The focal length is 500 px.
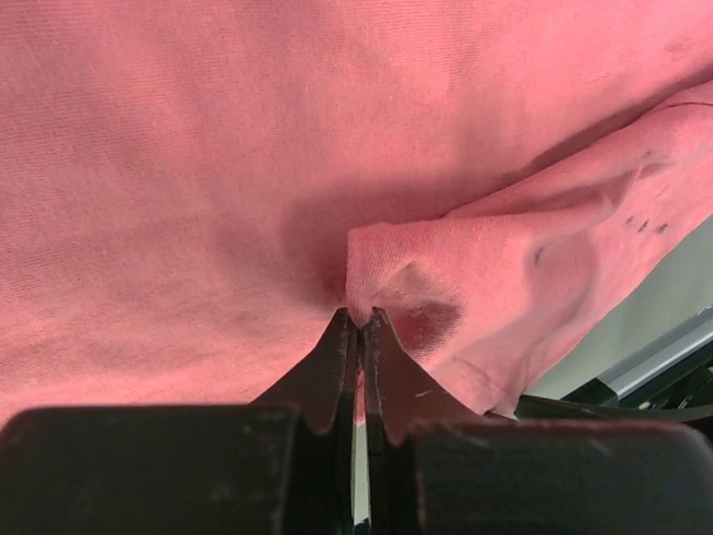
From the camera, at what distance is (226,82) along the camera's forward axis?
0.344 ft

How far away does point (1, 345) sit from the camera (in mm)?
117

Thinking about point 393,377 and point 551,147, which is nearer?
point 393,377

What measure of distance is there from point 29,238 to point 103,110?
33 mm

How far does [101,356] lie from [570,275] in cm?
17.1

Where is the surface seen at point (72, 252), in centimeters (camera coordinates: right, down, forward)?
(-6.4, -0.3, 11.1)

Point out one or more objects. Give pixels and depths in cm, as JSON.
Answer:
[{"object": "salmon pink t-shirt", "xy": [200, 143], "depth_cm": 11.0}]

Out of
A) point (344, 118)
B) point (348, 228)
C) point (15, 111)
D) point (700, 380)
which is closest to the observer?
point (15, 111)

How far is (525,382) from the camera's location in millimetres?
252

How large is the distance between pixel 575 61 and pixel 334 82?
0.08m

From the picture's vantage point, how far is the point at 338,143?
0.414ft

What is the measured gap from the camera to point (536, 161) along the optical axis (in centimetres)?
16.4

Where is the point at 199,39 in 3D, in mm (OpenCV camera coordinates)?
(-31, -45, 97)

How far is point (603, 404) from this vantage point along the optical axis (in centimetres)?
32.9

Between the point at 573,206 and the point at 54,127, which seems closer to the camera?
the point at 54,127

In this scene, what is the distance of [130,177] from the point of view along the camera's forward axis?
108 mm

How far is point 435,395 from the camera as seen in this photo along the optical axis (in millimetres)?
84

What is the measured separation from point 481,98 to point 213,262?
0.285ft
